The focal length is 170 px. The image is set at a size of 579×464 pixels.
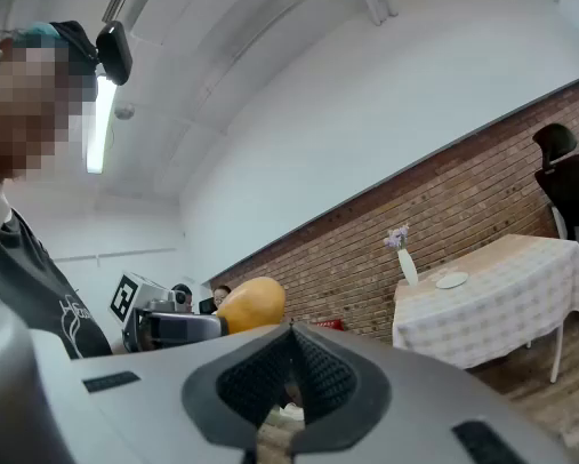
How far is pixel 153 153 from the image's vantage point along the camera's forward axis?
206.9 centimetres

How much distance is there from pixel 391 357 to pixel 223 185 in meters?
2.400

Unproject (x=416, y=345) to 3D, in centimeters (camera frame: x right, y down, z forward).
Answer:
(49.1, 43.4, 49.5)

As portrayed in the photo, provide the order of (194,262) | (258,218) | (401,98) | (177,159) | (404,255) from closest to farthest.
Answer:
(404,255) → (401,98) → (258,218) → (177,159) → (194,262)

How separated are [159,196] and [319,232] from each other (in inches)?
123.10

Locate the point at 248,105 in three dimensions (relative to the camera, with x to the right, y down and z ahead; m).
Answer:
(-0.518, -1.603, 1.888)

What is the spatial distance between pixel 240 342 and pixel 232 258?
2.155 meters

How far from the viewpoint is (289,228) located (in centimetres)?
157.8

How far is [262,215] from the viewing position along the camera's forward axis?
5.807 feet

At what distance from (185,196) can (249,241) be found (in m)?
1.952

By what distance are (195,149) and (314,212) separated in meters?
2.122

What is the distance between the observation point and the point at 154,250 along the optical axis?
8.077ft

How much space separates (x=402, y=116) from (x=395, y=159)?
34.7 cm

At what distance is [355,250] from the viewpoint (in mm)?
1364

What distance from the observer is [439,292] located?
0.594m

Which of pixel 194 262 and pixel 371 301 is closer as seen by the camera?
pixel 371 301

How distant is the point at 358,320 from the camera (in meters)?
1.348

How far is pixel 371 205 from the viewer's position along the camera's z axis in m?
1.281

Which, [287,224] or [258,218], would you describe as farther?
[258,218]

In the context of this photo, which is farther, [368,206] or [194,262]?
[194,262]

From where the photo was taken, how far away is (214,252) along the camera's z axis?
7.707 feet

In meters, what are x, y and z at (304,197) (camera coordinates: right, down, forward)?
(0.129, -0.304, 1.478)

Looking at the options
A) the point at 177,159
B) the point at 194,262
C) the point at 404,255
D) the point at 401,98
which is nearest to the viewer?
the point at 404,255
